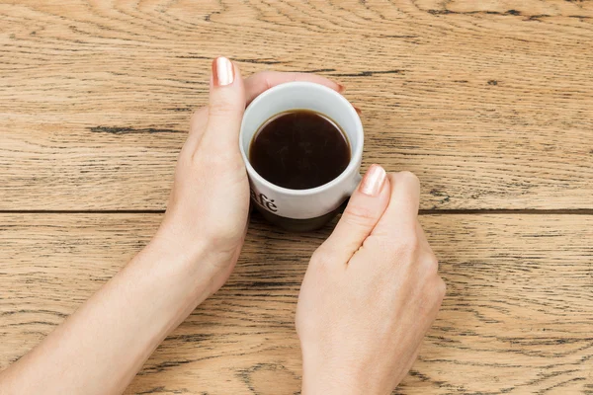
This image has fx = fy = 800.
Compared with the white coffee cup @ [310, 198], the spot at pixel [482, 162] is farther from the lens by 3.9 in.
The estimated depth of the rim of cup @ [353, 149] from the camera is 21.0 in.
Measured from the camera, the closer of the black coffee @ [299, 150] and the spot at pixel [532, 27] is the black coffee @ [299, 150].
The spot at pixel [479, 230] appears at a camera distance of 23.3 in.
From the lens, the spot at pixel [415, 1] is about 25.0 in away.
Measured point to point, the rim of cup @ [353, 149] and the spot at pixel [532, 27] are 8.1 in apart.
